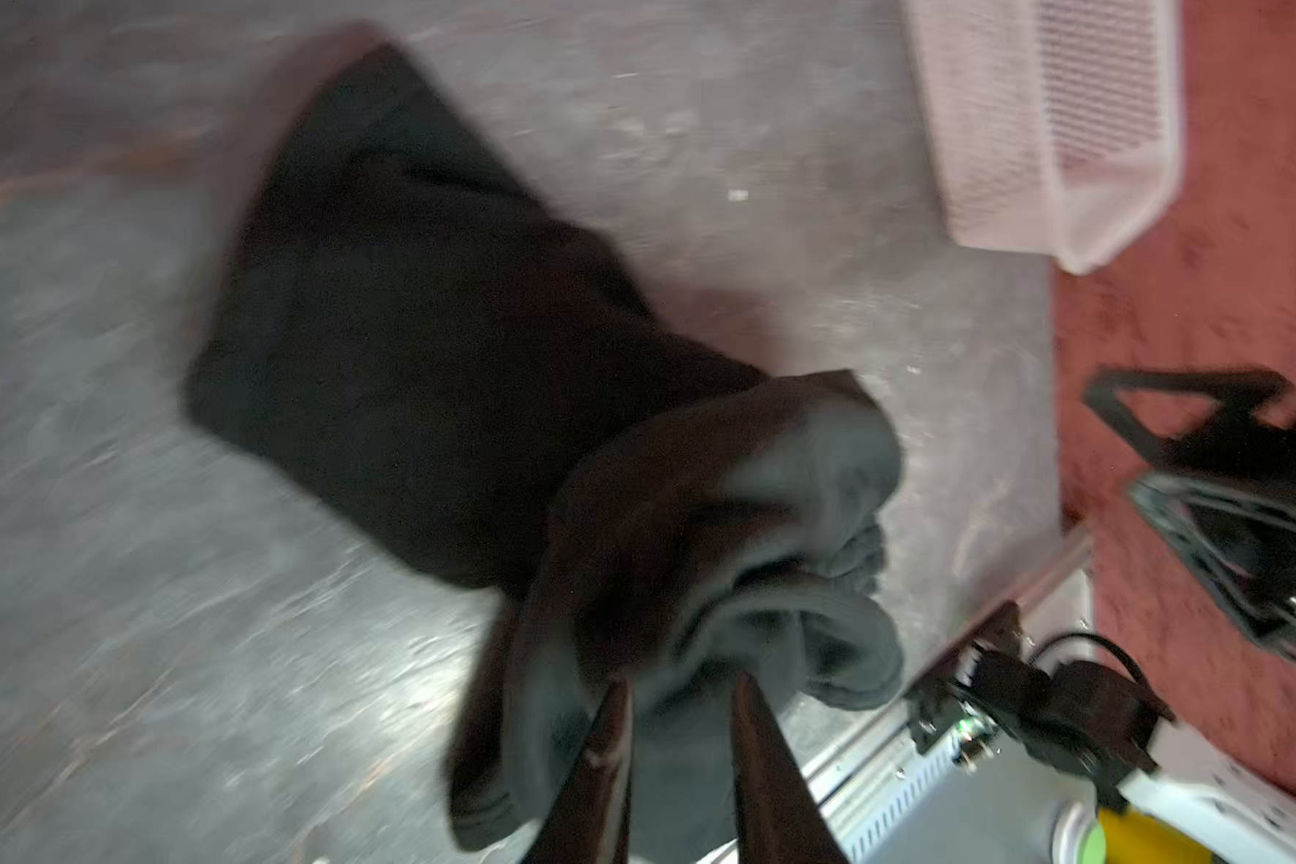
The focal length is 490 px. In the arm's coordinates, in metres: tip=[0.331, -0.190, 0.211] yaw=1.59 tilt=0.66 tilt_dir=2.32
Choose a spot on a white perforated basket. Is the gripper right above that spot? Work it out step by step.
White perforated basket: at (1036, 106)
Going straight down, the gripper lands at: (492, 508)
Gap right in the image: about 0.350 m
Gap up in the image: about 0.248 m
Image right, in the arm's axes = (cos(yaw), sin(yaw)) = (cos(1.59), sin(1.59)) = (-0.019, 1.000)
Image up, in the arm's axes = (-sin(yaw), cos(yaw)) = (-1.000, -0.019)
Move = gap right * image right + gap up * image up = 0.350 * (-0.019, 1.000) + 0.248 * (-1.000, -0.019) = (-0.255, 0.345) m
Goal = tip + move = (0.331, -0.190) + (-0.255, 0.345) = (0.076, 0.155) m
Distance to move = sqrt((-0.255)^2 + 0.345^2) = 0.429 m
Lined up (within 0.02 m)? 0.429 >= 0.02, so no
